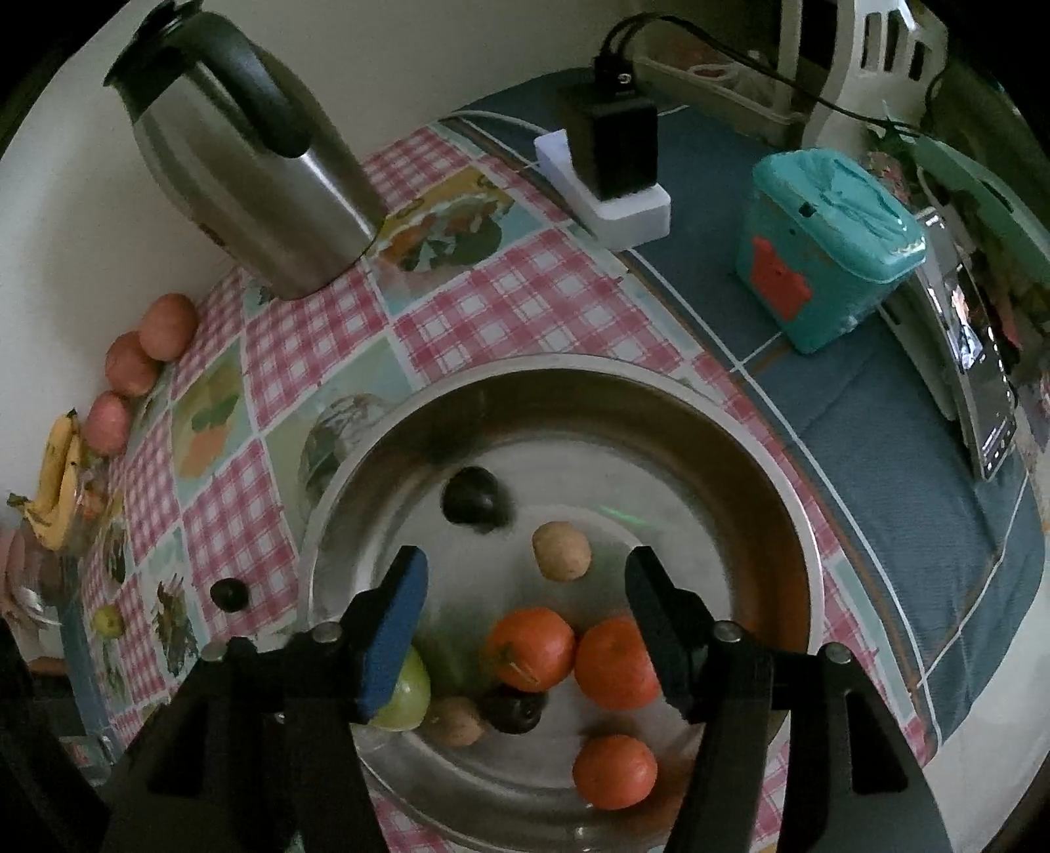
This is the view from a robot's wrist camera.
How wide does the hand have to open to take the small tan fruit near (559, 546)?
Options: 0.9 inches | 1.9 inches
0.9 inches
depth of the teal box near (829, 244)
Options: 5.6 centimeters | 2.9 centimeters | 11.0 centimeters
11.0 centimeters
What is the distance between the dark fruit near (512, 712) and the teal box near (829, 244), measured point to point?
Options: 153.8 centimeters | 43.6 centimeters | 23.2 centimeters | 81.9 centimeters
23.2 centimeters
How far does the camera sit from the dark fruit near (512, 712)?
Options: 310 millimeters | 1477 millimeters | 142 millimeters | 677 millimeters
142 millimeters
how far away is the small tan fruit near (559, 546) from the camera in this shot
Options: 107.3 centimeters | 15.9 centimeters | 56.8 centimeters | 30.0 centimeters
15.9 centimeters
